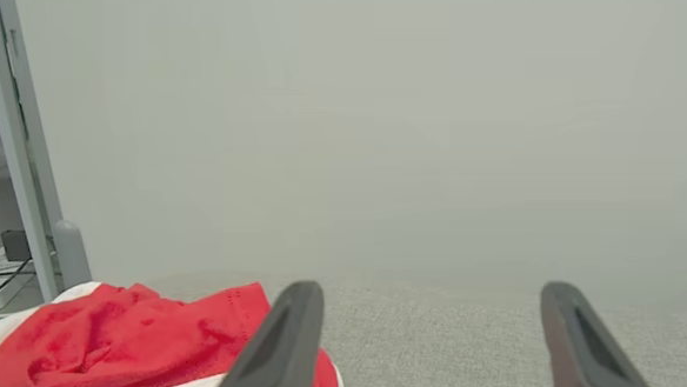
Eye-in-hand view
distance point (72, 187) and point (559, 261)
A: 101.8cm
B: 69.7cm
C: 47.7cm
-> B
What's the depth to point (382, 169)?
A: 149.3cm
B: 73.6cm
-> B
Could you check which is nearer to the camera, point (72, 187) or point (559, 261)?
A: point (559, 261)
B: point (72, 187)
-> A
